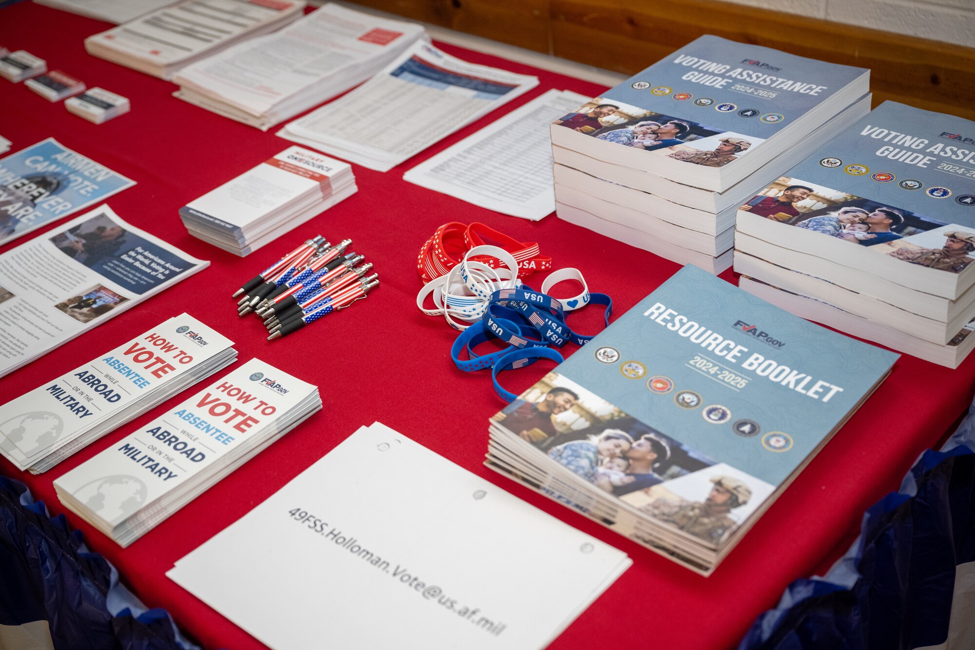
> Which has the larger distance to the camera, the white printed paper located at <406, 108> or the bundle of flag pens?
the white printed paper
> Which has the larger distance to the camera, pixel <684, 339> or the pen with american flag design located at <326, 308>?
the pen with american flag design located at <326, 308>
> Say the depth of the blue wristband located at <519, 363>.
roughly 113.4 cm
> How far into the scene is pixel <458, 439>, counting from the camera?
roughly 108.0 cm
